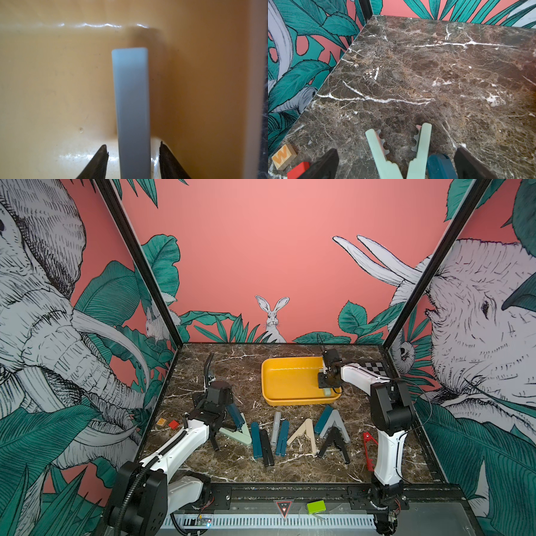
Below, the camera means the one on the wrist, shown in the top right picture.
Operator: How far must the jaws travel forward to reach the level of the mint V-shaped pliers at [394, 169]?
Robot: approximately 48 mm
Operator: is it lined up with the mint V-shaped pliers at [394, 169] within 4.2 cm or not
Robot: nope
